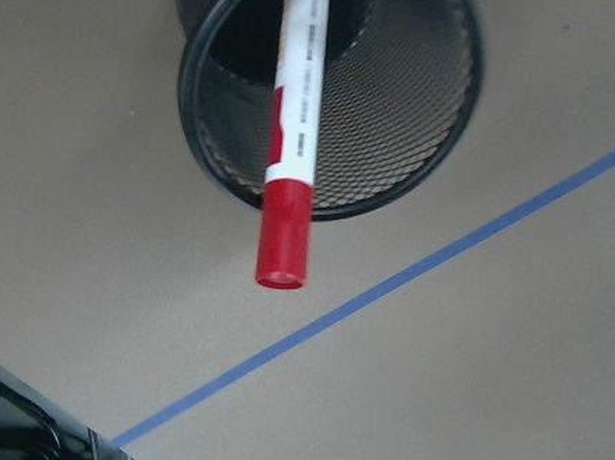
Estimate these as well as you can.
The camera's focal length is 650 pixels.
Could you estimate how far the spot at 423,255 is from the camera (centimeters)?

approximately 38.1 cm

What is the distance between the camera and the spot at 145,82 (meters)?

approximately 0.284 m

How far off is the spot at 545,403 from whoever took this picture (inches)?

approximately 19.6 in

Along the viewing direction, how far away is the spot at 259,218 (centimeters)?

approximately 34.1 cm

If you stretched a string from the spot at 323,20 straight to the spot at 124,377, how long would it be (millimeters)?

approximately 277 mm

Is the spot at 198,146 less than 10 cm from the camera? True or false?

false

